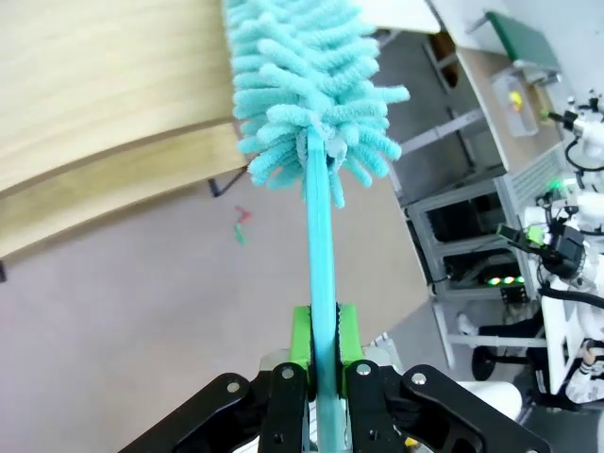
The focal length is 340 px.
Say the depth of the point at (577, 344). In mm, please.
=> about 1555 mm
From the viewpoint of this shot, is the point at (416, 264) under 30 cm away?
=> no
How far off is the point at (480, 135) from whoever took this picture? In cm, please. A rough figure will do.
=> about 267 cm
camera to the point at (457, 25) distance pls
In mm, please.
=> about 1333 mm
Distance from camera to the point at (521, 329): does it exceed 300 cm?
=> no
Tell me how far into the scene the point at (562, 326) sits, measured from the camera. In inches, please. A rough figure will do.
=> about 57 in
